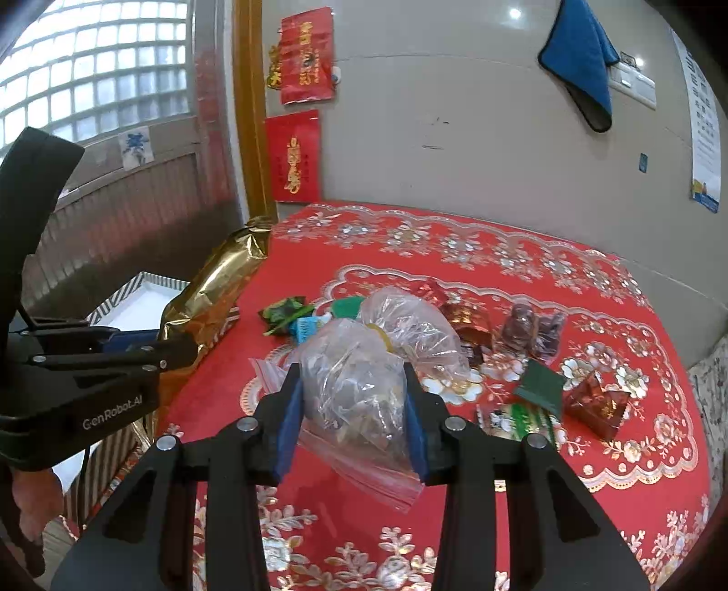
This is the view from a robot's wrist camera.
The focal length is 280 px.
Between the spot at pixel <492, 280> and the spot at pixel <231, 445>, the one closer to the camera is the spot at pixel <231, 445>.
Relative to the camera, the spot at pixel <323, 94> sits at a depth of 561mm.
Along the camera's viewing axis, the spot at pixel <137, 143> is 385mm out.
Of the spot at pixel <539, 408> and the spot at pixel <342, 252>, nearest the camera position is the spot at pixel <539, 408>.
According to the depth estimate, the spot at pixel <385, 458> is 95mm from the camera.
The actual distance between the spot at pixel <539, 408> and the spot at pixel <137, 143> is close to 753mm.
